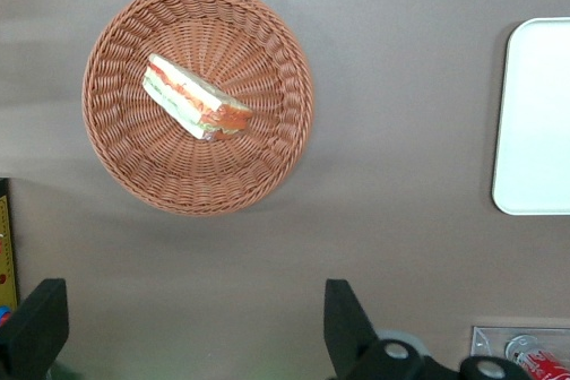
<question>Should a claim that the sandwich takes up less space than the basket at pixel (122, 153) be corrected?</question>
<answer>no</answer>
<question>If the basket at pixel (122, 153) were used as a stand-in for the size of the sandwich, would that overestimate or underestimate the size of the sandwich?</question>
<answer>overestimate</answer>
